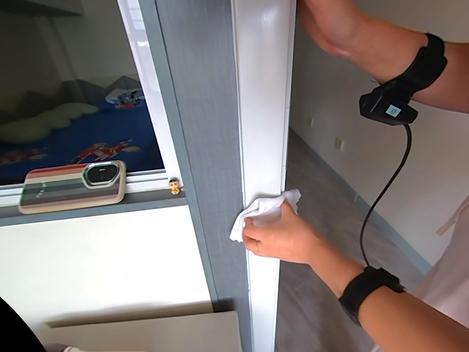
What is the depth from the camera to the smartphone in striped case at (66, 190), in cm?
36.3
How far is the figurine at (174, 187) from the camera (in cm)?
36.9
